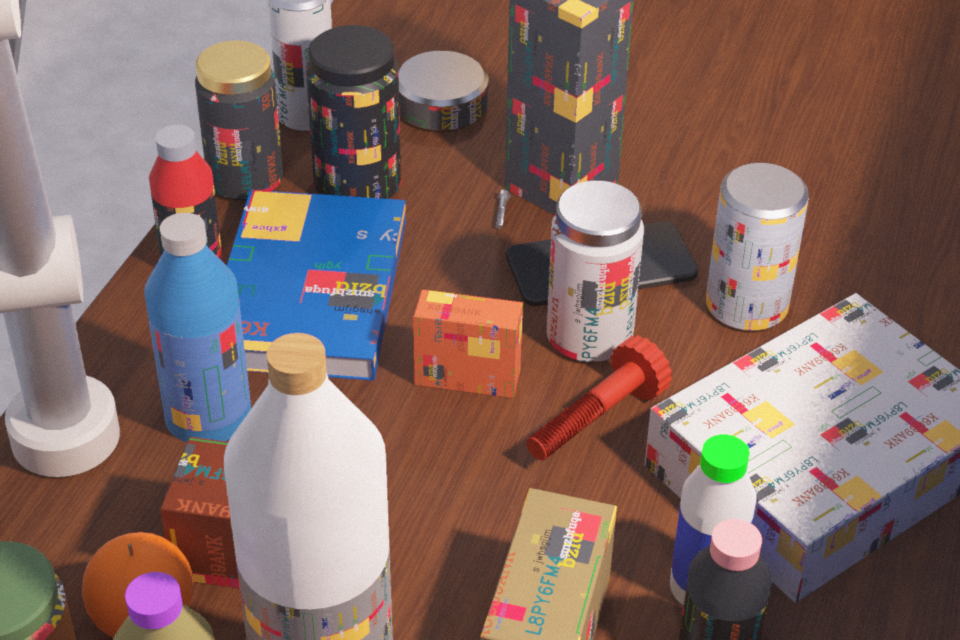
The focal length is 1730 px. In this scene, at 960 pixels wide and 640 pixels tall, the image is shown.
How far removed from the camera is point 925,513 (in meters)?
1.216

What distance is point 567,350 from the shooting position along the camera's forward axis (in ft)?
4.346

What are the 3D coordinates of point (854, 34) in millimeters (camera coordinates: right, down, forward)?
(362, -276, 1670)

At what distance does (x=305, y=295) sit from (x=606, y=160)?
0.944ft

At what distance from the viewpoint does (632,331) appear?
1.333m

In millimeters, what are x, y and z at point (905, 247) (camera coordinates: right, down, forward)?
(354, -60, 1437)

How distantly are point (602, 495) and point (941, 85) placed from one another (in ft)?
2.015

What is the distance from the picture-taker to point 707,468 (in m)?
1.081

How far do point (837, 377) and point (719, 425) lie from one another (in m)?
0.102

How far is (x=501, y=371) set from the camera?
1286 mm

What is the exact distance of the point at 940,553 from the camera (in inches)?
47.13

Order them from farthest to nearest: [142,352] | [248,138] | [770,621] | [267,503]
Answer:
[248,138]
[142,352]
[770,621]
[267,503]

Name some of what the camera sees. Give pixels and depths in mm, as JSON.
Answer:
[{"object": "bolt", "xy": [628, 377], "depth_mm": 1275}, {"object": "can", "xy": [442, 91], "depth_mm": 1533}]

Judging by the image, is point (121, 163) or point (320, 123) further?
point (121, 163)

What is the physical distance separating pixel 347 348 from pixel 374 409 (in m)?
0.052

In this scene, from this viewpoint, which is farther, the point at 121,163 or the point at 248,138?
the point at 121,163

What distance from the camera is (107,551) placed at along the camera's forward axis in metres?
1.111

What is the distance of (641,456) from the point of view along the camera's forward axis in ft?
4.137
